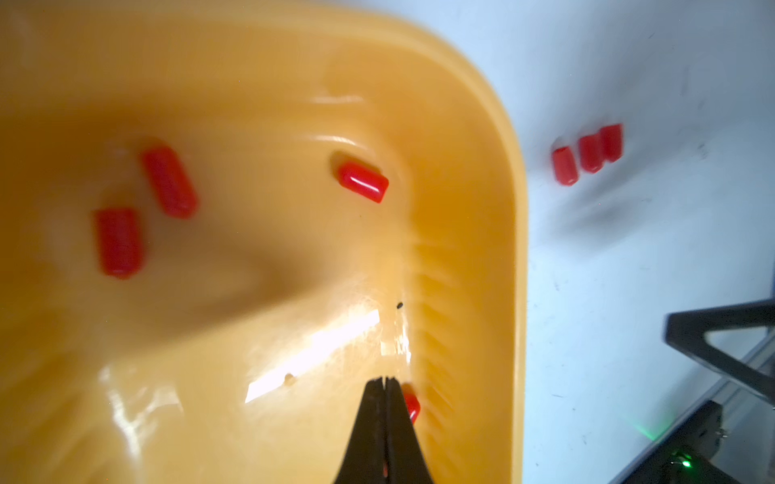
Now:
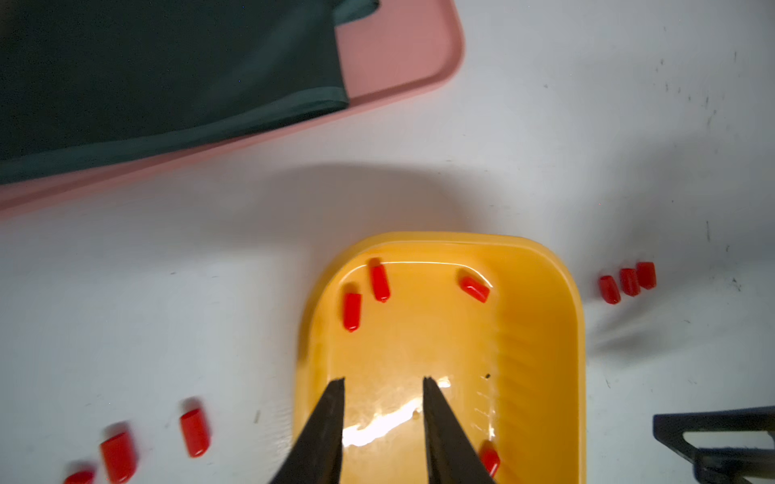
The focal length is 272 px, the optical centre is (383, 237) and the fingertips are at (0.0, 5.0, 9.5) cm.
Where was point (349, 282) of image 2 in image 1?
[101, 188]
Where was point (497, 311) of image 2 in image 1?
[405, 210]
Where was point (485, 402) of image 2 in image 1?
[396, 341]
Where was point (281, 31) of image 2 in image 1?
out of view
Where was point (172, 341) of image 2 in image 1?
out of view
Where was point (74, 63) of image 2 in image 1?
out of view
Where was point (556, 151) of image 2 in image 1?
out of view
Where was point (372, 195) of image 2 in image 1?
out of view
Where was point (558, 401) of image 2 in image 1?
[488, 333]
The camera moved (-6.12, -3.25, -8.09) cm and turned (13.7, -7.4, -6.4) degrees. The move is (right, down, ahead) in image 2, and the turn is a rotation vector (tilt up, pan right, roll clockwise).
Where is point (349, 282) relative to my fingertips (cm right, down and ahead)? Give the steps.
Same point in image 1: (101, 188)
Lens distortion: small
With the camera's turn undone = (101, 188) rotated by (-13.7, 7.4, 6.4) degrees = (174, 230)
Parallax in x = 174 - 349 = -175 px
Pixels from centre = 174 - 383 = -209 px
Depth = (focal length · move right - pixels from centre · move ahead) / parallax = (272 · (-6.12) - (-209) · (-8.09)) / (-175) = (-1664.64 - 1690.81) / (-175) = -3355.45 / (-175) = 19.2 cm
Right of the camera ≈ -2.4 cm
Down from the camera ≈ 3.0 cm
From the fingertips = (right, down, depth) - fingertips = (-2.4, 3.0, 19.2) - (0.0, 5.0, 9.5) = (-2.4, -2.0, 9.7) cm
Would the fingertips close on that exact spot? no
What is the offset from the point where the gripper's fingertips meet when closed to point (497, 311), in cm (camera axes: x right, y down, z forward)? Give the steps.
Same point in image 1: (405, 210)
Lens distortion: small
With the camera's turn undone = (405, 210) rotated by (-13.7, 7.4, 6.4) degrees = (441, 280)
Parallax in x = 441 - 497 = -56 px
Pixels from centre = 441 - 383 = 58 px
Depth = (focal length · move right - pixels from centre · move ahead) / parallax = (272 · (-6.12) - 58 · (-8.09)) / (-56) = (-1664.64 - (-469.22)) / (-56) = -1195.42 / (-56) = 21.3 cm
Right of the camera ≈ 8.9 cm
Down from the camera ≈ 5.4 cm
From the fingertips = (right, down, depth) - fingertips = (8.9, 5.4, 21.3) - (0.0, 5.0, 9.5) = (8.9, 0.4, 11.8) cm
Would the fingertips close on that exact spot? no
